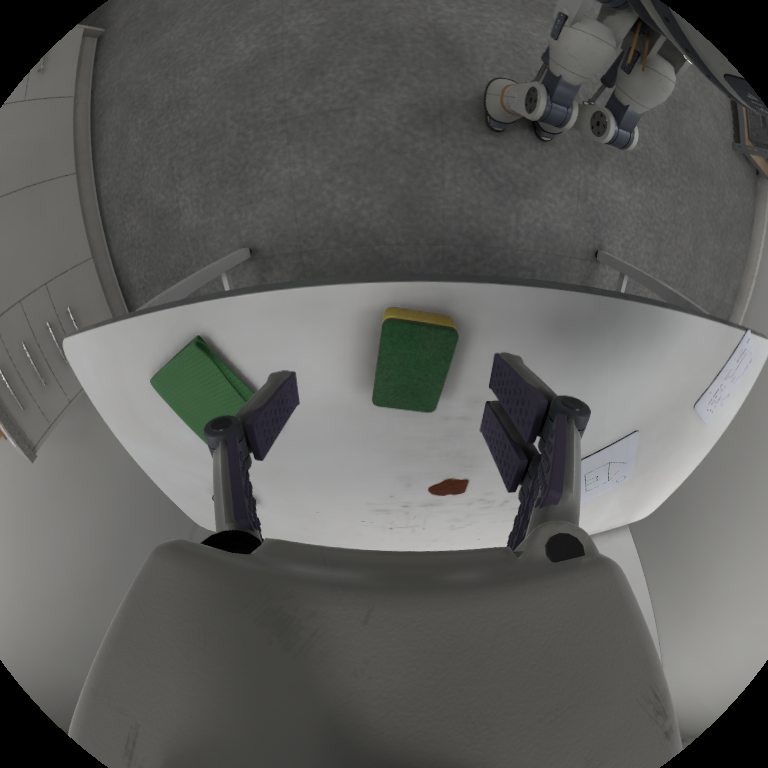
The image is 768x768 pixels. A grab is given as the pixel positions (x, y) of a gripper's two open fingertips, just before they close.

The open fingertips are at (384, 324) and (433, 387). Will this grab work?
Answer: No

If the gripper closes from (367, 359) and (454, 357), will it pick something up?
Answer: Yes

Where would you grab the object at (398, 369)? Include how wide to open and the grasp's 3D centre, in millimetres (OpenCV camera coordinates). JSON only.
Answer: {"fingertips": [[367, 351], [454, 362]], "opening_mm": 85, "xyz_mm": [26, -26, 271]}

